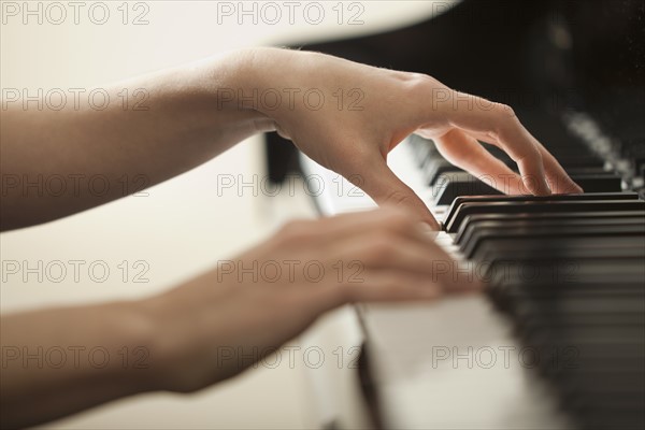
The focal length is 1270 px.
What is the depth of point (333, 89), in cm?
58.6
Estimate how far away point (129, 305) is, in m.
0.419
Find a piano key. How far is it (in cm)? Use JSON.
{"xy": [536, 199], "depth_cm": 58.3}
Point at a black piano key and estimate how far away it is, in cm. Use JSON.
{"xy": [539, 205], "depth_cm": 57.0}
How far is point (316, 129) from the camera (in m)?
0.586
